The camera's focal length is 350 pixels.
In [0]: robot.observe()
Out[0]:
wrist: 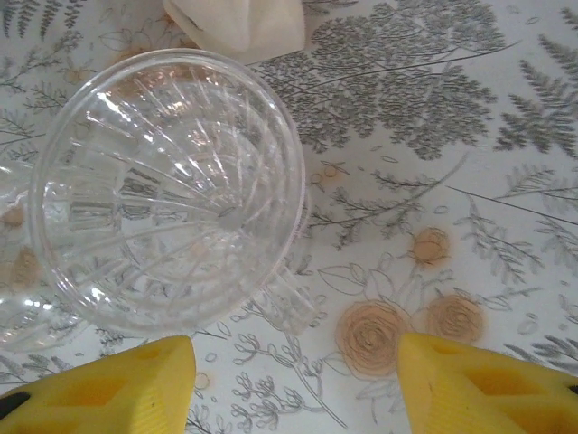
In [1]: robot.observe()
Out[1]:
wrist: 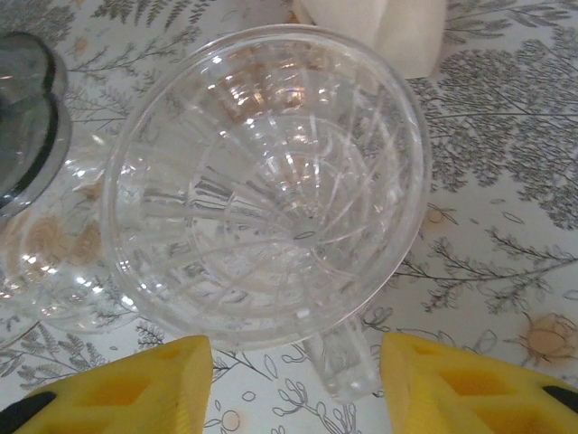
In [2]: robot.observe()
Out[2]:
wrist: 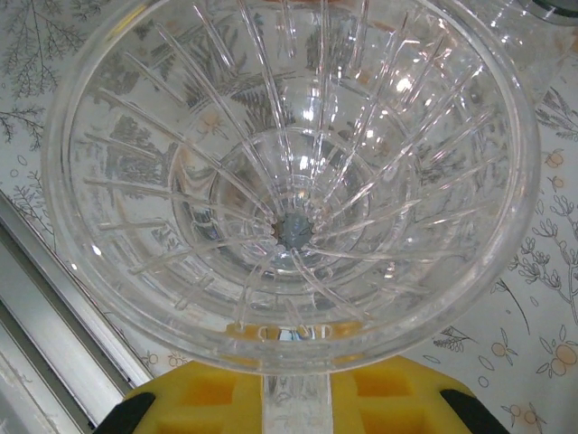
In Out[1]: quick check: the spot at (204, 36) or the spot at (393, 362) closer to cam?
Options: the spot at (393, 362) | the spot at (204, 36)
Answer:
the spot at (393, 362)
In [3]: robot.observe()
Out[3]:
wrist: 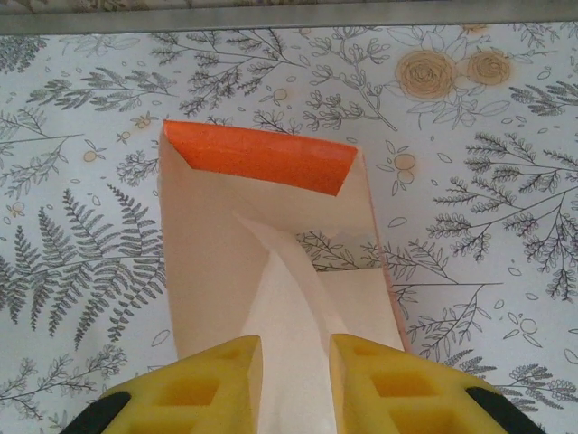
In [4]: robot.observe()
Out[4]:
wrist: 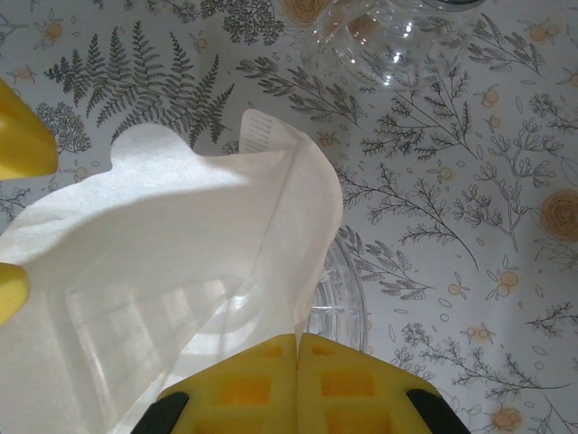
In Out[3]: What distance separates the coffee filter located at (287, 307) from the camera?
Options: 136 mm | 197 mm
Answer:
197 mm
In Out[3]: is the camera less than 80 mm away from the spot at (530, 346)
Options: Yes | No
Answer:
No
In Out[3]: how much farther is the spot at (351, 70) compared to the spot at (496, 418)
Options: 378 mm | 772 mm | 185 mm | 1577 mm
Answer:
185 mm
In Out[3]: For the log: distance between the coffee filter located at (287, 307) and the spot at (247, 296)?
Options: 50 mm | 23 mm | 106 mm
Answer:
23 mm
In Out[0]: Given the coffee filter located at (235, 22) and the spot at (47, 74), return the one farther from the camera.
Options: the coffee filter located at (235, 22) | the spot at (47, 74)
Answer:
the spot at (47, 74)
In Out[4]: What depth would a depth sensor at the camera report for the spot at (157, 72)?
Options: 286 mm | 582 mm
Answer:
286 mm
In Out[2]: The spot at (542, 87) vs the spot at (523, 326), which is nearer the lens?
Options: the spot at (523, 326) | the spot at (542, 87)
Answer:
the spot at (523, 326)
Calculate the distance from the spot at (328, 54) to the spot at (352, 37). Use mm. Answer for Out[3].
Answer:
22 mm
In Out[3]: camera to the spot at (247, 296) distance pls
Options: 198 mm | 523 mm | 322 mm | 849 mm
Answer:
198 mm
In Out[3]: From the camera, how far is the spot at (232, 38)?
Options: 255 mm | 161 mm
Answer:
255 mm
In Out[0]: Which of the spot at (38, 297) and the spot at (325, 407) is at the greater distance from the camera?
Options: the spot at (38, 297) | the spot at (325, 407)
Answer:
the spot at (38, 297)
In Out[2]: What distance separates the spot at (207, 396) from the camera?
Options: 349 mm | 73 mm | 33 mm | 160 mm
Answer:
73 mm
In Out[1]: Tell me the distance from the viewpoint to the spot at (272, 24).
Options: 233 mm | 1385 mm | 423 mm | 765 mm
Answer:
233 mm
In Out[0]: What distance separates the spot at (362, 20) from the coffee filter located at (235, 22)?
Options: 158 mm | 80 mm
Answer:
80 mm
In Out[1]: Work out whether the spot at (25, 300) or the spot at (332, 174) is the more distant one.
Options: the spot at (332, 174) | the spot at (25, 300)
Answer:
the spot at (25, 300)
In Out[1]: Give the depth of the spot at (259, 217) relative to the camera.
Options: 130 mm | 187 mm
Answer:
187 mm
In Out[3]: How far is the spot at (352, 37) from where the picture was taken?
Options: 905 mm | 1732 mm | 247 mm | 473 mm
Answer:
247 mm
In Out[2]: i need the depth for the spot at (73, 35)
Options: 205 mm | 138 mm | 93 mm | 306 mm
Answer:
306 mm
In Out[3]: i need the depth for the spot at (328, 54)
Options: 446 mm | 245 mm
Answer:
245 mm
